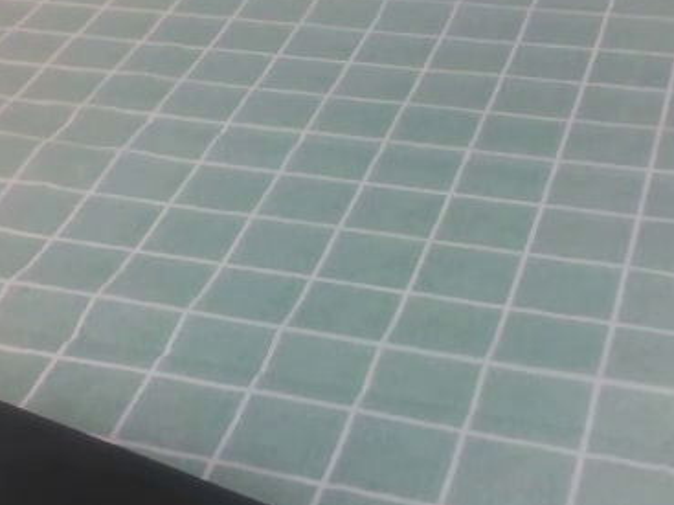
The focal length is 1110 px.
Need to know how much deeper the point at column 649, row 32 is than the point at column 388, row 349. No need to be exact.
Answer: ~0.21 meters
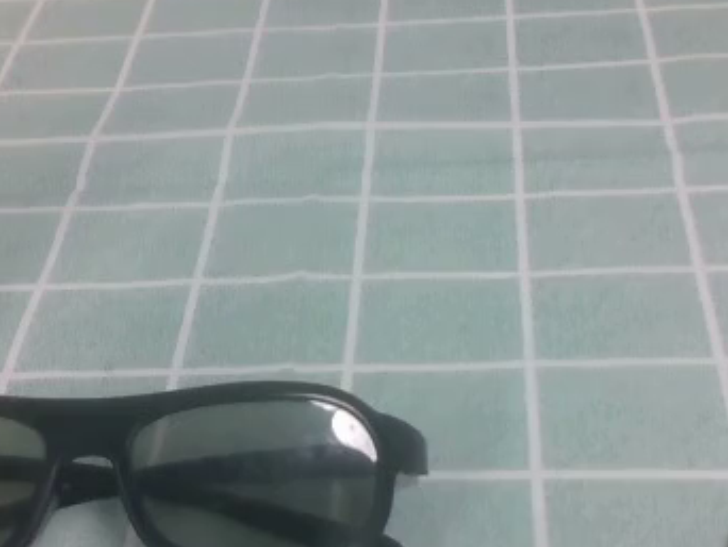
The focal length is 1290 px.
Need to know how much deeper the point at column 639, row 237 is than the point at column 707, row 399. No need to be exact.
Answer: ~0.06 meters
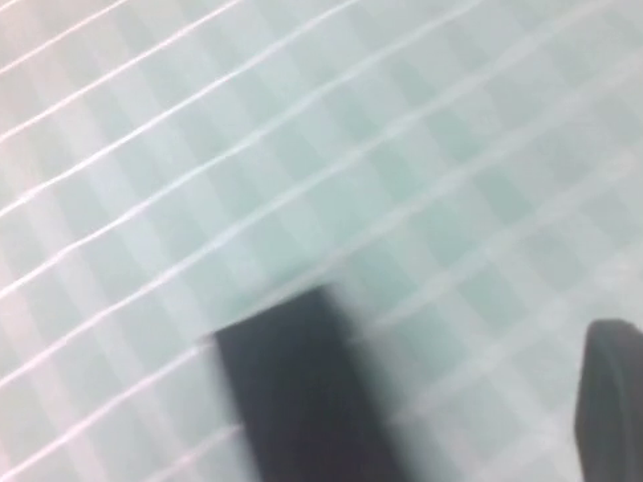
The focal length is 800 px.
Need to know how much deeper the point at column 25, row 246 is than the point at column 251, row 431. No need to be exact.
Answer: ~0.07 meters
